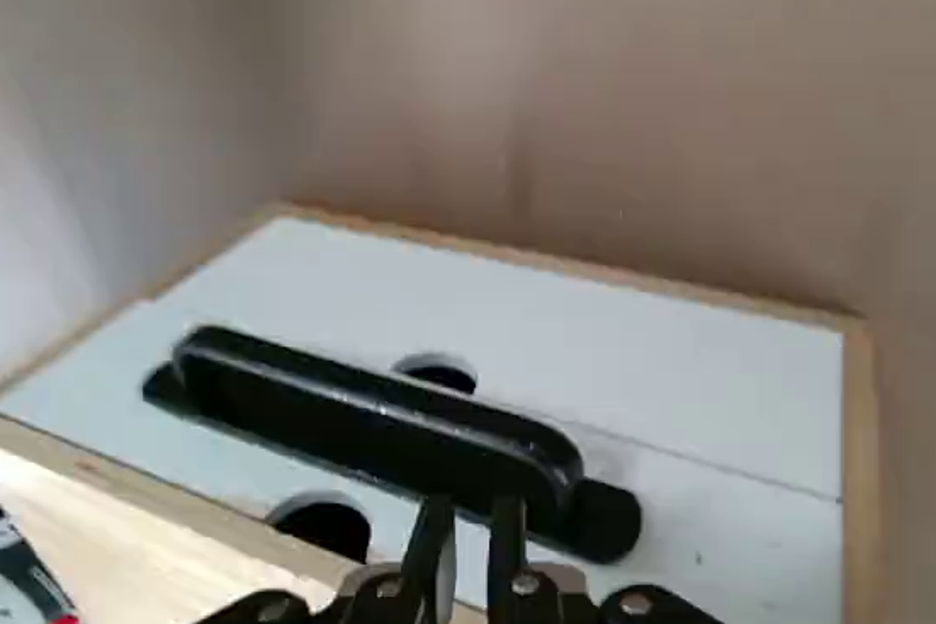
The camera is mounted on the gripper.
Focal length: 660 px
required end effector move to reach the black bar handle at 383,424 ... left by 3.4cm / up by 0.5cm / forward by 6.3cm
